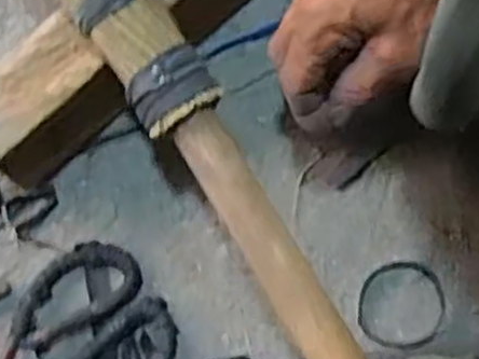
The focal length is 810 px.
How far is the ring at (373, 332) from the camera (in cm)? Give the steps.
Edge pixels: (403, 260), (403, 351)
True size ≈ 6.2 cm
Size in the image = 351 − 260 = 91 px
Distance = focal length × true size / size in the image = 810 × 6.2 / 91 = 55.2 cm
